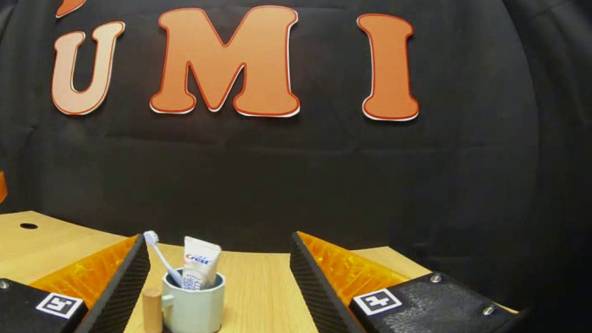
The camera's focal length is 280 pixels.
The depth of pixel (12, 173) is 57.3cm.
The range from the camera to pixel (302, 16) is 58.6cm.
Seen from the camera, pixel (169, 94) lies at a depth of 58.6cm.
Pixel (27, 185) is at a depth of 59.6cm.
From where the picture was taken, pixel (306, 74) is about 59.9cm away.
